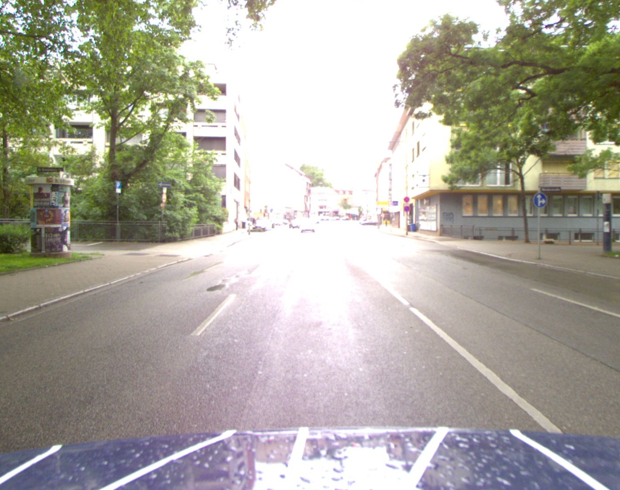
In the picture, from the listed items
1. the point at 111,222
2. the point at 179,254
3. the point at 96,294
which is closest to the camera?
the point at 96,294

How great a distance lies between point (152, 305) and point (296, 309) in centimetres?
296

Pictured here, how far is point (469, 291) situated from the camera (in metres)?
9.34

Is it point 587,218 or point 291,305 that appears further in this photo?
point 587,218

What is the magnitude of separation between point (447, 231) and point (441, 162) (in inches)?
226

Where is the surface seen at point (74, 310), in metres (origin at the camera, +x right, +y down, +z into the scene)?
(-4.47, 1.23, 7.84)

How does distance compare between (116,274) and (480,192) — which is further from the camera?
(480,192)

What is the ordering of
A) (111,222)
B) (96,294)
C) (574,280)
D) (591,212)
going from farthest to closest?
(591,212) > (111,222) > (574,280) > (96,294)

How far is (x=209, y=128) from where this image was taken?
45.1 m

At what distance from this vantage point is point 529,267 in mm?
14380

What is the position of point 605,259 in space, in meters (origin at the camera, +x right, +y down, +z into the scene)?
(11.21, 0.50, 15.87)

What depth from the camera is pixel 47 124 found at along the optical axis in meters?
17.2

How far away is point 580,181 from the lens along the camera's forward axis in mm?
33229

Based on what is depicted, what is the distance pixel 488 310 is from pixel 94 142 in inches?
1585

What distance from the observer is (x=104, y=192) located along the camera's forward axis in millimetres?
25983

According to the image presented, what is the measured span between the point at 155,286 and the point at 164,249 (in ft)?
37.9

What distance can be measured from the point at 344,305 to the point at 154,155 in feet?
70.0

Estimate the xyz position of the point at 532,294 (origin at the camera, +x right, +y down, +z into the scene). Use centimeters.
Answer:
(489, 107, 921)

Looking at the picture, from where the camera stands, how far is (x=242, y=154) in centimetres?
6183

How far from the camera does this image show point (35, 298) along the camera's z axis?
860 cm

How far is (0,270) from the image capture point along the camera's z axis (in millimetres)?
11268

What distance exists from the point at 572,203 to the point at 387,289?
33.4 metres
